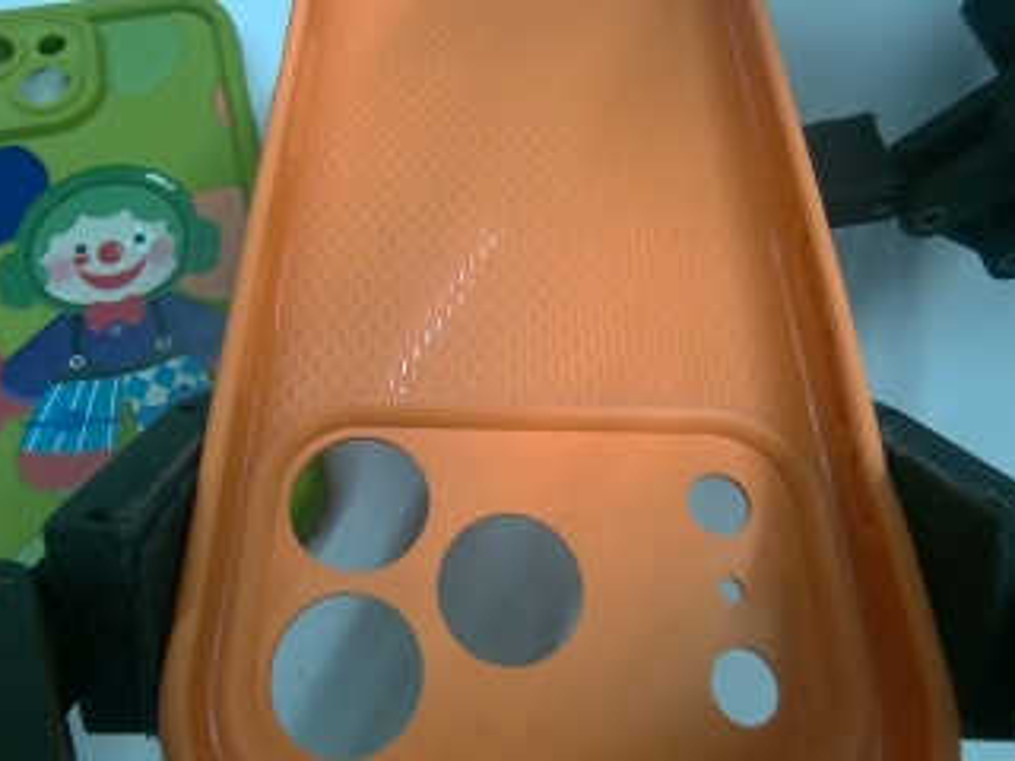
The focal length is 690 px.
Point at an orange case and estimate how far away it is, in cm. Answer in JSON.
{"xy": [540, 296], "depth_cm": 8.8}
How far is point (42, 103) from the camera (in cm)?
16.8
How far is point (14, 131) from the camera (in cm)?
16.4
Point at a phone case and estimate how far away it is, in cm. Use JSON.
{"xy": [90, 131], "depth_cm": 16.8}
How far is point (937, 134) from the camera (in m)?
0.127
